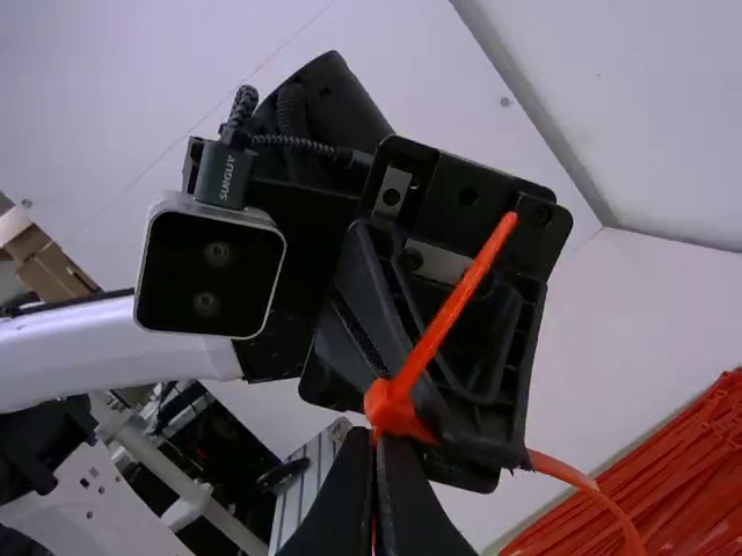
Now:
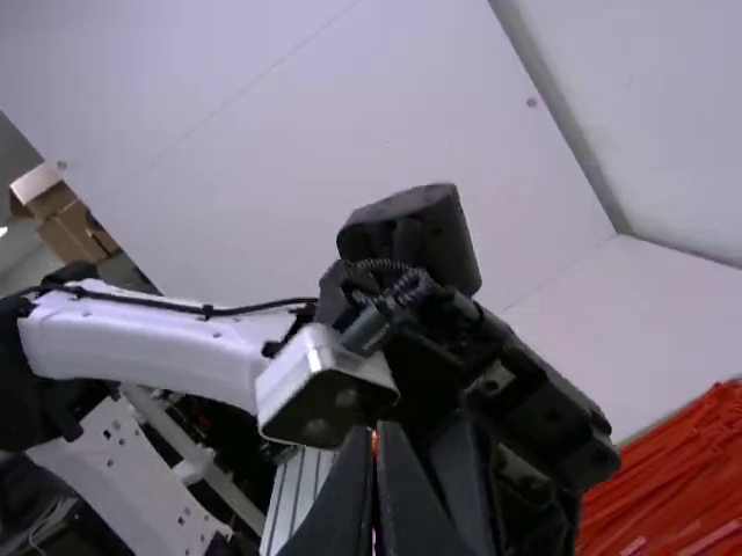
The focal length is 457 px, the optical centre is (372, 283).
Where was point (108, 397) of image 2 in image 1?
[83, 443]
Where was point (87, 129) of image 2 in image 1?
[53, 163]
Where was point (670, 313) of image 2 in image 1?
[667, 304]
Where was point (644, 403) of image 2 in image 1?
[650, 400]
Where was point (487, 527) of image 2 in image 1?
moved
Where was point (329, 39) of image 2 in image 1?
[296, 55]
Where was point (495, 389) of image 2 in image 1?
moved
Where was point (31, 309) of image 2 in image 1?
moved
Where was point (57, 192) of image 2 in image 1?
[32, 235]
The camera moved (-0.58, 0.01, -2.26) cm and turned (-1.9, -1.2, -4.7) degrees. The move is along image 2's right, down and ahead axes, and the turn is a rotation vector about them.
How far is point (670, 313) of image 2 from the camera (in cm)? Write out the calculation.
Match in image 1: (667, 304)
Lens distortion: small
Without the rotation = (667, 304) rotated by (1.9, 1.2, 4.7) degrees = (678, 314)
Parallax in x = 678 − 670 = 8 px, too small to triangulate
Depth ≈ 60.8 cm
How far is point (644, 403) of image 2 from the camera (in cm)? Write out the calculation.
Match in image 1: (650, 400)
Lens distortion: small
Without the rotation = (650, 400) rotated by (1.9, 1.2, 4.7) degrees = (651, 408)
Parallax in x = 651 − 644 = 7 px, too small to triangulate
Depth ≈ 51.4 cm
